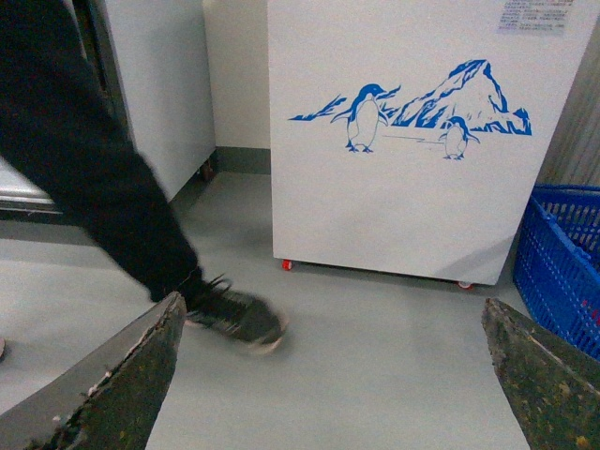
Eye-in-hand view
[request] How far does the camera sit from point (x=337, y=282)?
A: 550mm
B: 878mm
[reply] B
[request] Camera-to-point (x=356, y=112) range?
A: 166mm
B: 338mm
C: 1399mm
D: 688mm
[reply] D
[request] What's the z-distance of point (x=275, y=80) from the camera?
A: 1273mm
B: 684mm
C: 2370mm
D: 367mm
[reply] B
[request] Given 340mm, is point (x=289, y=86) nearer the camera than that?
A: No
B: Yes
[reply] A
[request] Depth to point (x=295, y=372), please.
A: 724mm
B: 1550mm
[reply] A
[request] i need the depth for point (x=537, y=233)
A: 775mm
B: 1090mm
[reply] A
